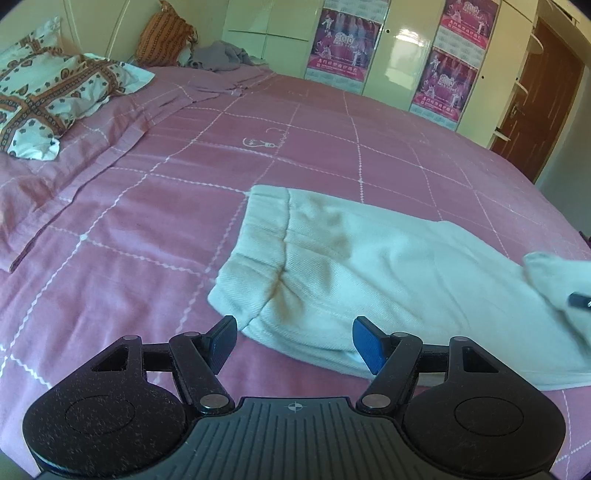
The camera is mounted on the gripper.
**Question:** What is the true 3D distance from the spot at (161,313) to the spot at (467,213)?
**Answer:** approx. 554 mm

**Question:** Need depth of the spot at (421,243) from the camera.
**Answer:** approx. 325 mm

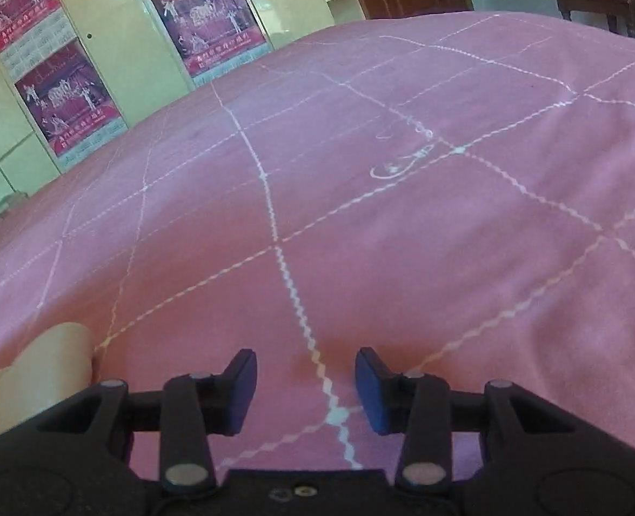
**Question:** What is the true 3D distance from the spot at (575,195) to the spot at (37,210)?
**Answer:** approx. 1086 mm

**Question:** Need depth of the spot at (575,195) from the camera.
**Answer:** approx. 217 mm

